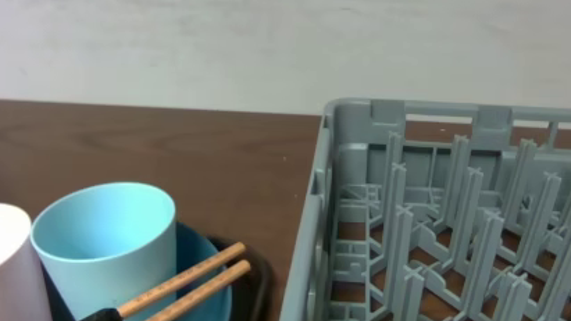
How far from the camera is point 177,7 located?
0.576m

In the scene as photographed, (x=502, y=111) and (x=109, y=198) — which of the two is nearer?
(x=109, y=198)

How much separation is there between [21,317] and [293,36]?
420 millimetres

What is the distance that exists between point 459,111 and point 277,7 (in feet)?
0.902

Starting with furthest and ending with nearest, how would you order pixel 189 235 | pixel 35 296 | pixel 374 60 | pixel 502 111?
pixel 374 60, pixel 502 111, pixel 189 235, pixel 35 296

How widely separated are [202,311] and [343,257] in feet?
0.361

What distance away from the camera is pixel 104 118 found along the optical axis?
0.607m

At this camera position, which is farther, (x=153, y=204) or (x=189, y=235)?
(x=189, y=235)

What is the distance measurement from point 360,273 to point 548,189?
15.1 cm

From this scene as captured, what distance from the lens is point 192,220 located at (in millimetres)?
409

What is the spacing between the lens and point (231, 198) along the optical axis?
1.441ft

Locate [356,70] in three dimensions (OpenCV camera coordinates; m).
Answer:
(0.091, -0.114, 0.569)

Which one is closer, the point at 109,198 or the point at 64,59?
the point at 109,198

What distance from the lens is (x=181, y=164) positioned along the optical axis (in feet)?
1.639

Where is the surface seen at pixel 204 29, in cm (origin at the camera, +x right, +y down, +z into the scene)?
(-9.8, -16.2, 58.2)

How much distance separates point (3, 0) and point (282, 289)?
0.537 meters

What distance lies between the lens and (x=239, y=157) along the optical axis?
0.509 meters

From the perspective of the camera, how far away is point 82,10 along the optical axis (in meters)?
0.600

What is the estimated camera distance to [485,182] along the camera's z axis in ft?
1.297

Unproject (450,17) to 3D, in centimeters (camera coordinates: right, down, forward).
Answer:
(19.5, -16.9, 52.0)

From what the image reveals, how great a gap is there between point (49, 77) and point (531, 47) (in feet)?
2.059

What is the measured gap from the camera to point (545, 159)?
0.368 m

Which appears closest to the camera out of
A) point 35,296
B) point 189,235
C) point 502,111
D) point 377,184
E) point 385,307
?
point 35,296
